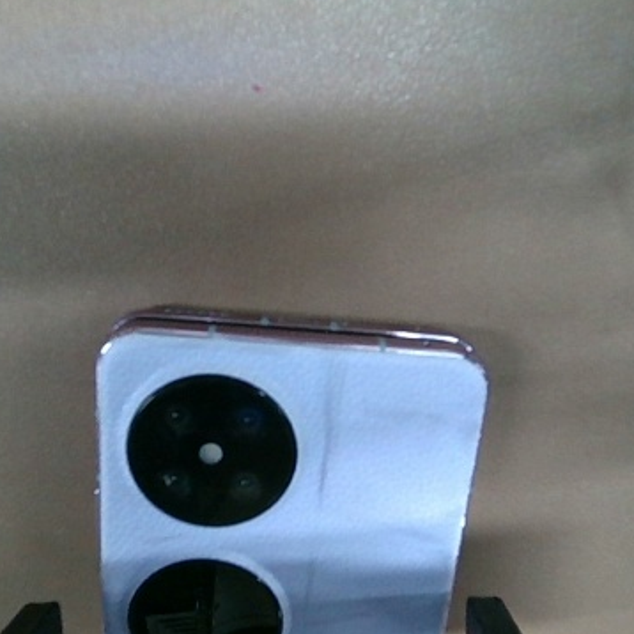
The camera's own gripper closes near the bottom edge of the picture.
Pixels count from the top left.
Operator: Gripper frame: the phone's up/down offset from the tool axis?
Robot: A correction of 1.8 in up.
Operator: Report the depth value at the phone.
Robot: I'd say 5.2 in.
